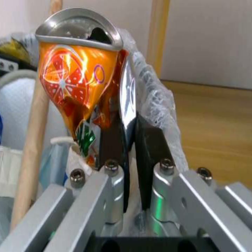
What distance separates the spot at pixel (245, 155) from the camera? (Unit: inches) approximately 20.8 inches
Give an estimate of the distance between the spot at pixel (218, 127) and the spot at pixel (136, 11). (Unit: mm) approximately 555 millimeters
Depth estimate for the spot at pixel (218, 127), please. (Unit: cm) approximately 61.1 centimeters
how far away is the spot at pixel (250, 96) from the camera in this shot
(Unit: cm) approximately 77.9 centimeters
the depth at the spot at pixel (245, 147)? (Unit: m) approximately 0.550 meters
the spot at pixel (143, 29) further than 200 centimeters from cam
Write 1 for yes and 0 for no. 0
